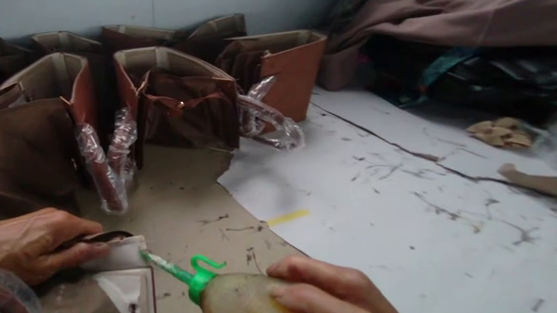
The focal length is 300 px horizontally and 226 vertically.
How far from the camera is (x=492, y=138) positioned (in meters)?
0.749

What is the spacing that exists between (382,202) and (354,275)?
14.00 inches

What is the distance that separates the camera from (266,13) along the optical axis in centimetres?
102.0

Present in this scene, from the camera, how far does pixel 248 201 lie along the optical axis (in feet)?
1.598

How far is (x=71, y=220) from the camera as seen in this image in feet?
0.703

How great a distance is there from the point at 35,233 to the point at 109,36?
0.641 meters

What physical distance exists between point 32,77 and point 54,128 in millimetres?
136

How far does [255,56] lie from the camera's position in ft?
1.768

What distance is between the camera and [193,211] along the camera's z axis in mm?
444

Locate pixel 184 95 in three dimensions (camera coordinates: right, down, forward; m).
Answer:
(-0.133, -0.122, 0.453)

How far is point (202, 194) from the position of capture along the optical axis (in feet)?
1.560

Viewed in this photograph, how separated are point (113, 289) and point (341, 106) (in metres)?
0.716

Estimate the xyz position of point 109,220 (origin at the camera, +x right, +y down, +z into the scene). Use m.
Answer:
(-0.219, 0.126, 0.393)

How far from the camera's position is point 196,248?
39.7 centimetres

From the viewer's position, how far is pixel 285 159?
59.1cm

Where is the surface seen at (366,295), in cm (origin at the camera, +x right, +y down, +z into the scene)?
(3.5, 8.6, 20.0)
